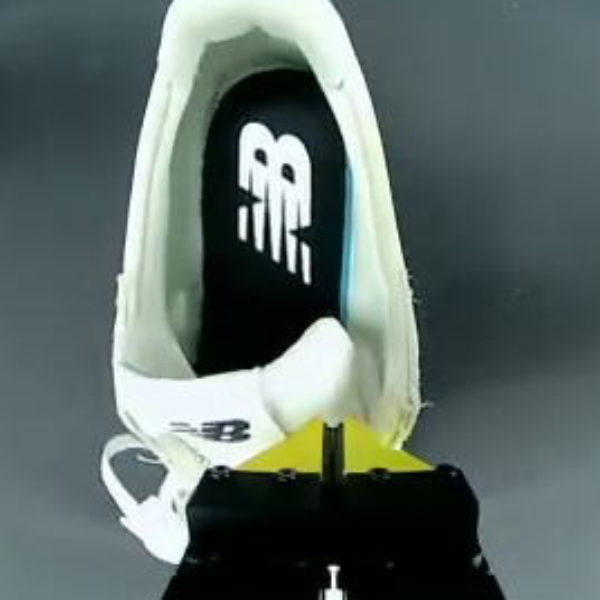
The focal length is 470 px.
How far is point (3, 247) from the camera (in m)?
0.194
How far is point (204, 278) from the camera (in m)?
0.181
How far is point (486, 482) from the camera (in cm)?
23.7
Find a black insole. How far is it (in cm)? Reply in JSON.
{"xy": [276, 169], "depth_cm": 17.2}
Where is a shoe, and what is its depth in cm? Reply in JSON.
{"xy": [263, 296], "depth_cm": 17.9}
